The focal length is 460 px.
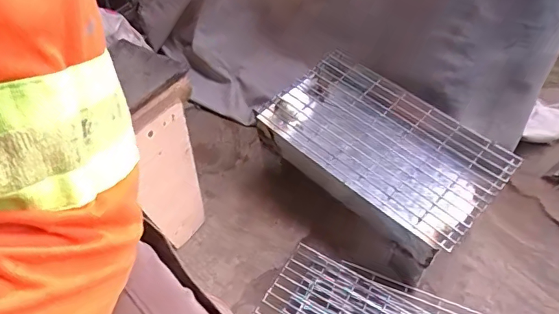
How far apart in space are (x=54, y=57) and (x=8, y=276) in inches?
3.06

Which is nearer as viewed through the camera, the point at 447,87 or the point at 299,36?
the point at 447,87

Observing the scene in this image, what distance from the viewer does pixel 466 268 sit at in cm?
81.3

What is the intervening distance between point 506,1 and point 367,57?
40.1cm

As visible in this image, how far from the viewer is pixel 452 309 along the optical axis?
0.740 meters

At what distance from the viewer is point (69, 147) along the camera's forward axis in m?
0.165

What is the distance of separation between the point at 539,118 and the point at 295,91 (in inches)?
23.63

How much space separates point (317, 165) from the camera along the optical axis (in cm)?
75.9

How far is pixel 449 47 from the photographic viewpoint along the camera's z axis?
0.792 m

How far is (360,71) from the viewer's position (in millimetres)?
887

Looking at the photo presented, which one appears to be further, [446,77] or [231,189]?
[231,189]

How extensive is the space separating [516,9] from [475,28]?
0.063 meters

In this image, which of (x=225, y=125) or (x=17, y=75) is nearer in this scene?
(x=17, y=75)

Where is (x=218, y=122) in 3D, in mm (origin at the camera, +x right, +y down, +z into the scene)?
(-136, -76, 1029)

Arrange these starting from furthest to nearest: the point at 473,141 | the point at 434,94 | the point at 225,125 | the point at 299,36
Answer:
1. the point at 299,36
2. the point at 225,125
3. the point at 434,94
4. the point at 473,141

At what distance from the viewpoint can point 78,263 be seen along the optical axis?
17.7 centimetres

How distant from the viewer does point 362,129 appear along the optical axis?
31.16 inches

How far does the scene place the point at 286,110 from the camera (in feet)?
2.747

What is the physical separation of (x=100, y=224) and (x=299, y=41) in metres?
1.104

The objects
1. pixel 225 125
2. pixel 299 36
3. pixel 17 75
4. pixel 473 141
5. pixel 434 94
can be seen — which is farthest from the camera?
pixel 299 36

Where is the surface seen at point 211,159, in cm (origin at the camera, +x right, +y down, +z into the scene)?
(-14.3, 0.6, 96.6)

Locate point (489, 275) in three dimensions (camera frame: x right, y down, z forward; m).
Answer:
(0.367, 0.207, 0.810)

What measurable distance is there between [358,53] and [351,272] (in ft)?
1.830
